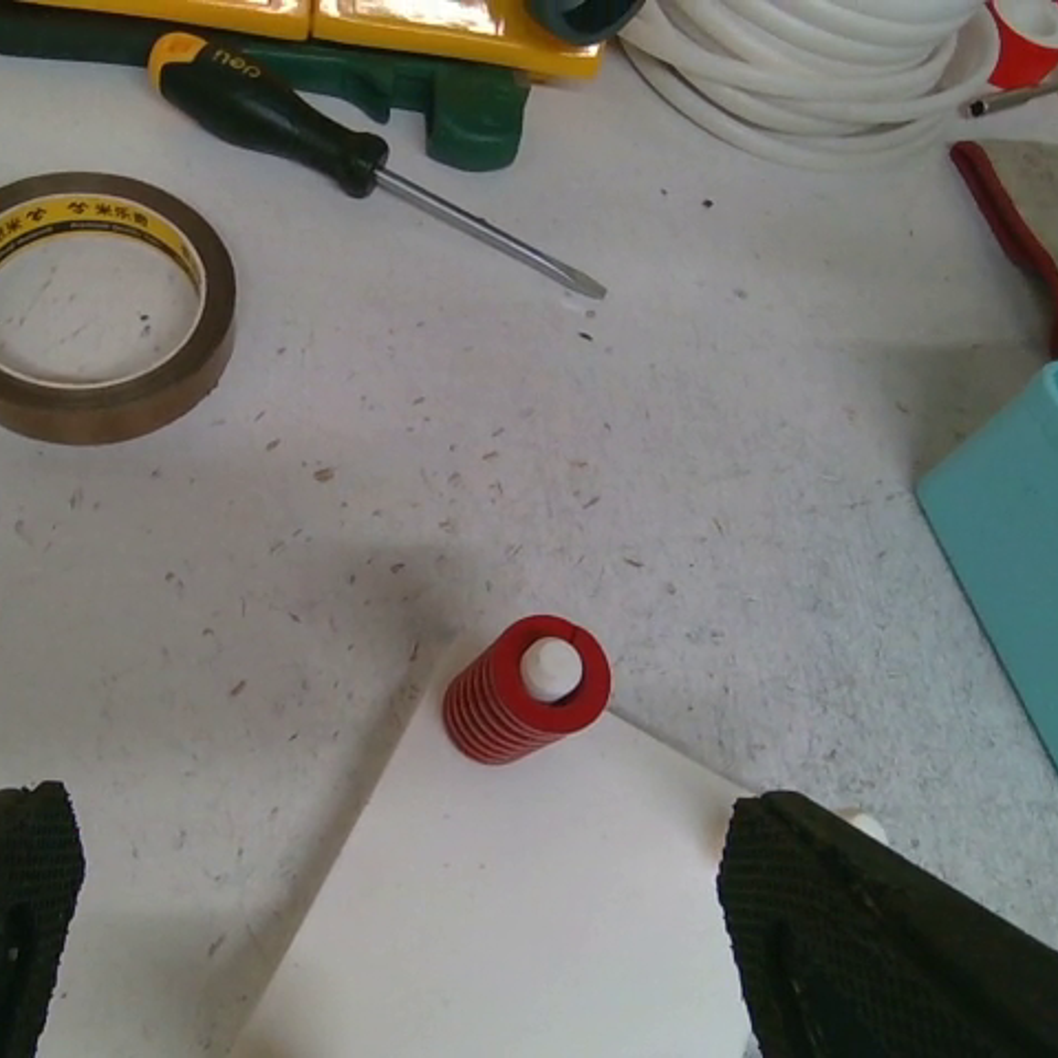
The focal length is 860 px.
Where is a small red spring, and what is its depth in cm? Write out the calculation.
Location: (501, 717)
Edges: (499, 638), (550, 741)
Size in pixels = sqrt((550 - 499)^2 + (741 - 638)^2) = 115 px
Actual size ≈ 2.7 cm
Distance = focal length * actual size / size in pixels = 860 * 2.7 / 115 = 20.2 cm
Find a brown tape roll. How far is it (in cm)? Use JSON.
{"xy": [29, 210], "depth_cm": 29.4}
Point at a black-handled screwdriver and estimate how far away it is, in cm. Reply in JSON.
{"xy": [241, 100], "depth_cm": 32.1}
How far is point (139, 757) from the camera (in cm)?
24.5
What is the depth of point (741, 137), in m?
0.393
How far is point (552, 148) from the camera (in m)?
0.373
